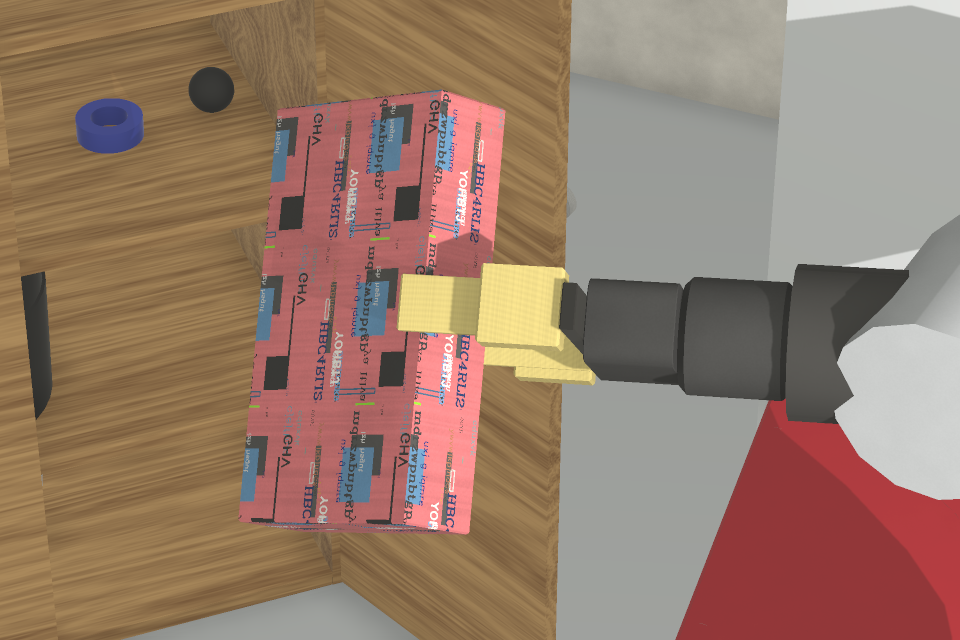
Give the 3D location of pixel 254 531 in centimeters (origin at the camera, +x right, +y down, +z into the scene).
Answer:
(-21.0, 19.7, 294.5)

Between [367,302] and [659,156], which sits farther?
[659,156]

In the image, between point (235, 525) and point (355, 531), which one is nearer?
point (355, 531)

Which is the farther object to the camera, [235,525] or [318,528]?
[235,525]

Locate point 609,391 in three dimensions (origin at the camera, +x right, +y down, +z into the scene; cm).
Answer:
(12.9, 7.1, 314.0)

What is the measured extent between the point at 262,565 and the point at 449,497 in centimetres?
167.4

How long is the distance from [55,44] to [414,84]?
28.2 cm

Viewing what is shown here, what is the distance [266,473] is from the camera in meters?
1.289

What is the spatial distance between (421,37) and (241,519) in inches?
47.26

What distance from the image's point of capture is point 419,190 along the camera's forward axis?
4.117 feet

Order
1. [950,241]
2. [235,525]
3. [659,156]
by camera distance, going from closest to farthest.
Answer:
[950,241] → [235,525] → [659,156]

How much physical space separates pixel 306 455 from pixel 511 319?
112mm

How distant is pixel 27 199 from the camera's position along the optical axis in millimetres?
2641

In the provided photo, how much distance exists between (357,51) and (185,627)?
61.7 cm

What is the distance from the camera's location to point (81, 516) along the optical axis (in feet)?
9.714

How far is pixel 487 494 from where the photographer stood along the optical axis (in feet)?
8.720

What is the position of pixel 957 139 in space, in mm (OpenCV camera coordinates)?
(229, -87, 1514)

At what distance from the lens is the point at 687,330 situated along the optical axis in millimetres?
1243

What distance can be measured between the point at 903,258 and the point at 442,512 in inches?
15.82

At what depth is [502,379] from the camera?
256.9 centimetres

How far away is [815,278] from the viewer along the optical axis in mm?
1242

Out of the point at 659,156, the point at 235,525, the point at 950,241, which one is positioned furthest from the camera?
the point at 659,156

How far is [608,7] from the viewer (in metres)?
3.544
